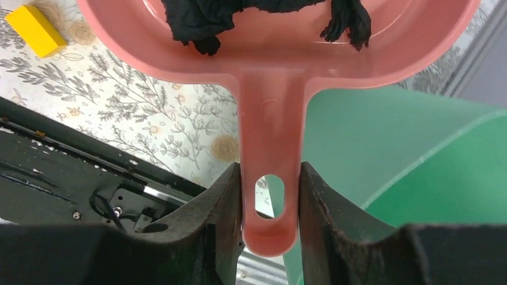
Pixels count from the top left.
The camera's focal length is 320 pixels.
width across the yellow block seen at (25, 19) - 3.1 centimetres
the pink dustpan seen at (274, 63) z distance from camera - 11.9 centimetres
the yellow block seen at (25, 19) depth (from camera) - 32.9 centimetres
